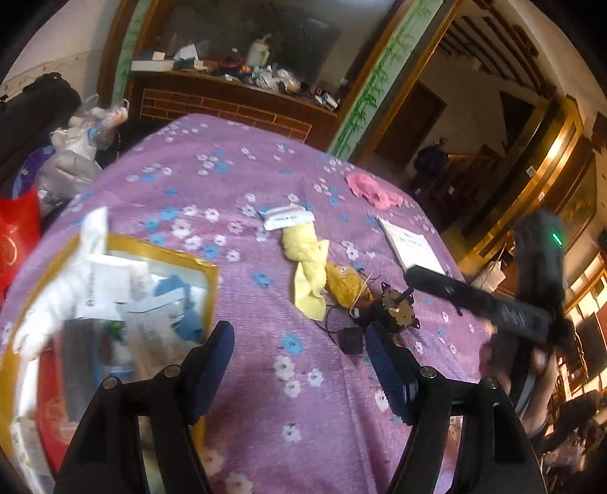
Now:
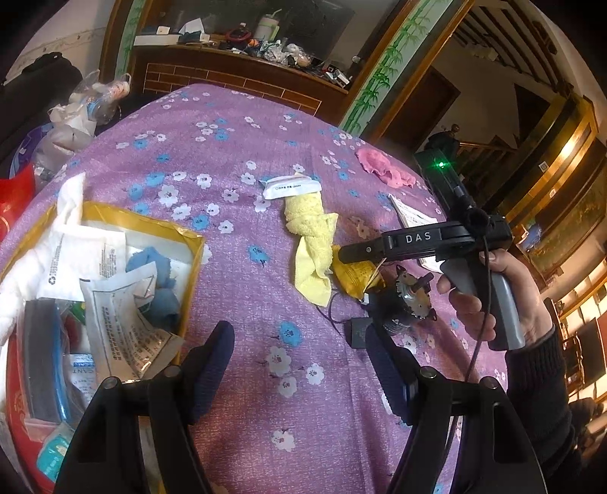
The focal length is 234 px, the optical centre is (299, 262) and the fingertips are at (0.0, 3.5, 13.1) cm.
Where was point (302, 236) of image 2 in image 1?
[299, 262]
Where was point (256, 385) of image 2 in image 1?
[266, 388]
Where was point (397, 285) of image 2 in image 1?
[382, 300]
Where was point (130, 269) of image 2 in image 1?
[159, 293]
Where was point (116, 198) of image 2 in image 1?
[134, 230]
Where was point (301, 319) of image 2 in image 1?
[301, 332]
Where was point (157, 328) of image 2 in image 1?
[187, 341]
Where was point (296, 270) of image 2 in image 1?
[296, 291]
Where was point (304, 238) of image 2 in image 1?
[301, 263]
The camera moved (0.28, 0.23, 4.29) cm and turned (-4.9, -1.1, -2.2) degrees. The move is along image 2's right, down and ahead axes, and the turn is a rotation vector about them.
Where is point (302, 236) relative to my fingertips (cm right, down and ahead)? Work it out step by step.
Match in image 1: (299, 262)
Lens distortion: small
Without the rotation = (299, 262) rotated by (4.9, 1.1, 2.2) degrees = (304, 242)
Shift in y = 242 - 236 = 6 px, too small to triangulate
Depth by eye ≈ 26.5 cm
Right of the camera = (x - centre x) × depth / focal length = (302 - 299) × 26.5 / 234 = 0.3 cm
Down from the camera = (y - centre y) × depth / focal length = (236 - 262) × 26.5 / 234 = -2.9 cm
From the fingertips = (right, down, depth) - fingertips = (0.3, -2.9, 26.5) - (0.0, 3.5, 13.1) = (0.3, -6.4, 13.4) cm
Is that point where the fingertips would close? no
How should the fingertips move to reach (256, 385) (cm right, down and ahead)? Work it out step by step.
Match in image 1: (266, 388)
Lens distortion: large, but it mostly cancels out here
Without the rotation = (266, 388) rotated by (4.9, 1.1, 2.2) degrees = (268, 362)
Shift in y = 362 - 385 = -23 px
Pixels from centre = 362 - 262 = 100 px
Depth = (focal length × move down - pixels from centre × move ahead) / shift = (234 × 0.23 - 100 × 4.29) / (-23) = (53.82 - 429) / (-23) = -375.18 / (-23) = 16.3 cm
Right of the camera ≈ -3.4 cm
Down from the camera ≈ 9.7 cm
From the fingertips = (right, down, depth) - fingertips = (-3.4, 9.7, 16.3) - (0.0, 3.5, 13.1) = (-3.4, 6.2, 3.2) cm
Is that point where the fingertips would close? no
